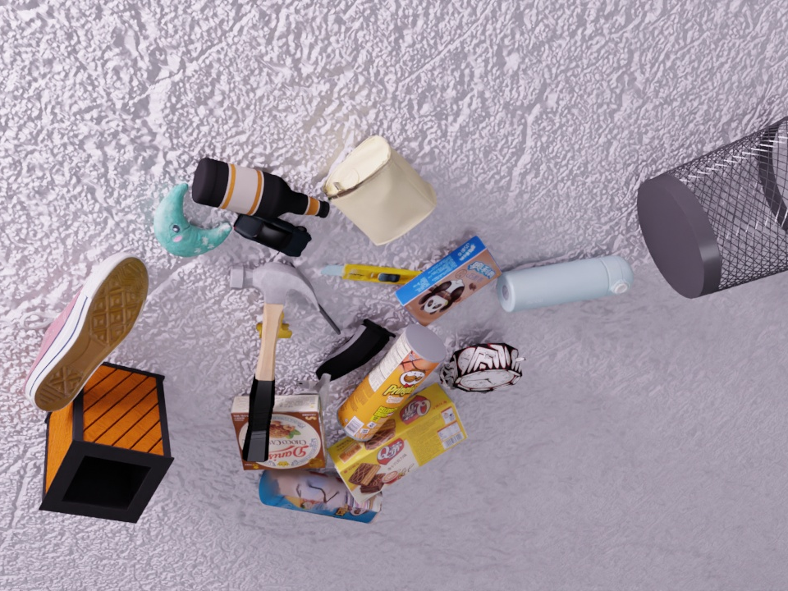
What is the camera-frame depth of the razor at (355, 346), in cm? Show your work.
Edge pixels: (381, 326), (330, 379)
Actual size parallel to the image plane ~ 11.7 cm
Size in pixels = sqrt((381 - 330)**2 + (379 - 326)**2) = 74 px
Focal length ~ 750 px
Distance = focal length * actual size / size in pixels = 750 * 11.7 / 74 = 118.6 cm
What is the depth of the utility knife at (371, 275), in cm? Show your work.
Edge pixels: (321, 269), (414, 277)
Actual size parallel to the image plane ~ 14.1 cm
Size in pixels = sqrt((414 - 321)**2 + (277 - 269)**2) = 93 px
Distance = focal length * actual size / size in pixels = 750 * 14.1 / 93 = 113.7 cm
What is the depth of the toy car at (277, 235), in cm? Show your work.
Edge pixels: (235, 221), (306, 245)
Actual size parallel to the image plane ~ 10.4 cm
Size in pixels = sqrt((306 - 235)**2 + (245 - 221)**2) = 75 px
Distance = focal length * actual size / size in pixels = 750 * 10.4 / 75 = 104.0 cm
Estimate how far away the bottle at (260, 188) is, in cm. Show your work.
Edge pixels: (193, 178), (329, 211)
Actual size parallel to the image plane ~ 18.3 cm
Size in pixels = sqrt((329 - 193)**2 + (211 - 178)**2) = 140 px
Distance = focal length * actual size / size in pixels = 750 * 18.3 / 140 = 98.0 cm
